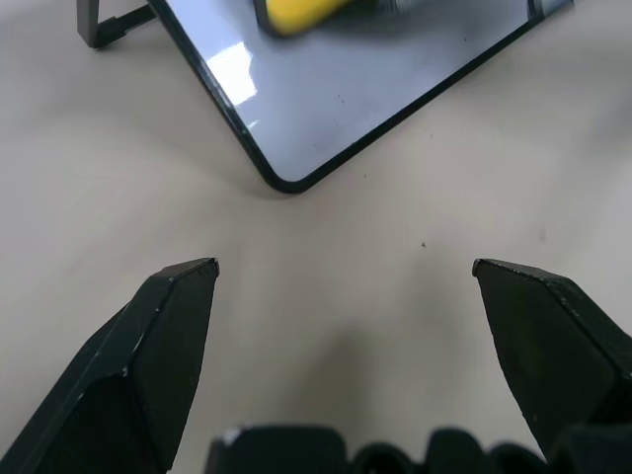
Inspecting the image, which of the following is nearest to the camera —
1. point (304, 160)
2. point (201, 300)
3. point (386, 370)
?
point (201, 300)

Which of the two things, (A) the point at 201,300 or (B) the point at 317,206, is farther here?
(B) the point at 317,206

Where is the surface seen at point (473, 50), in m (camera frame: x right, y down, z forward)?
(0.084, -0.101, 0.207)

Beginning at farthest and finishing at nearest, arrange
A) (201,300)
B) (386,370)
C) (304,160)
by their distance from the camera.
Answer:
1. (304,160)
2. (386,370)
3. (201,300)

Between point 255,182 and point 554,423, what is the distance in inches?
5.05

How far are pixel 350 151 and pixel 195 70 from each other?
0.234 feet

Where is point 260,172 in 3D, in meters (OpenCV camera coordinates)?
(-0.023, -0.027, 0.157)

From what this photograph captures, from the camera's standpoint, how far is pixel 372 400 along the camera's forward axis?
4.93 inches

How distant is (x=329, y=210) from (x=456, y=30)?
0.124 metres

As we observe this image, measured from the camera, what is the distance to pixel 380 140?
0.599 feet

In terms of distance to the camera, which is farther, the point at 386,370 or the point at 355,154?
the point at 355,154

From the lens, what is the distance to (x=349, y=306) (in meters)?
0.142

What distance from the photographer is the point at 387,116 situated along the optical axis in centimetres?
18.3

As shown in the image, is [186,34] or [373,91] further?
[373,91]

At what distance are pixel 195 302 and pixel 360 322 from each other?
71 mm

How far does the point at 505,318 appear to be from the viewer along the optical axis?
8.9cm

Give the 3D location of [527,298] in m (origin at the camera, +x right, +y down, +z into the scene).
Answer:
(0.044, 0.012, 0.080)

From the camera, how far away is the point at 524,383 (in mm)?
80

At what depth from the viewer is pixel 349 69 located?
0.566 feet

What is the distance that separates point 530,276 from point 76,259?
5.71 inches

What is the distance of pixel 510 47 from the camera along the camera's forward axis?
0.221m

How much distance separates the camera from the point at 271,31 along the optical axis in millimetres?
153
